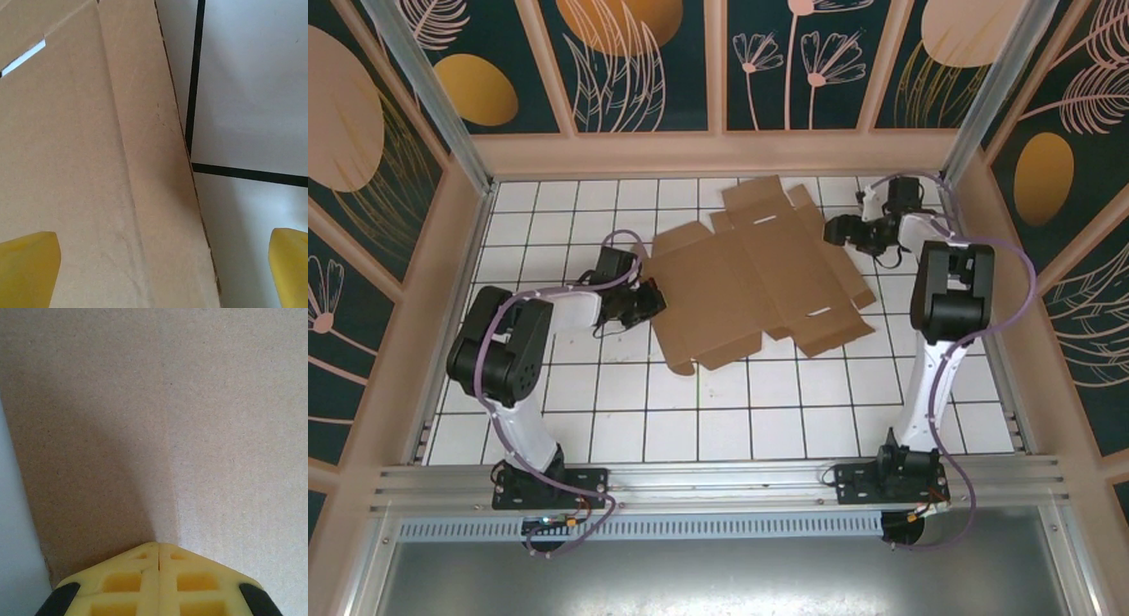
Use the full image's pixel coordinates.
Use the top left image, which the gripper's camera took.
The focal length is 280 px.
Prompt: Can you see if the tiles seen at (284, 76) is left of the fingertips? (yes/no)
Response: no

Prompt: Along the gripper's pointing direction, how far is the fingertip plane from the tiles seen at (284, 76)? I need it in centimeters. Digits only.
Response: 4.3

